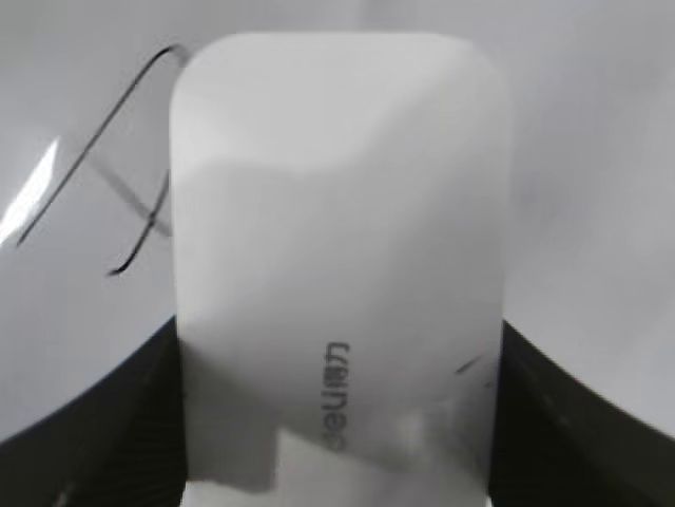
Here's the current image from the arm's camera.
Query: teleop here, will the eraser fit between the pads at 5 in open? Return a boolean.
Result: true
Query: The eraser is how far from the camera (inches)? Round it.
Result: 4
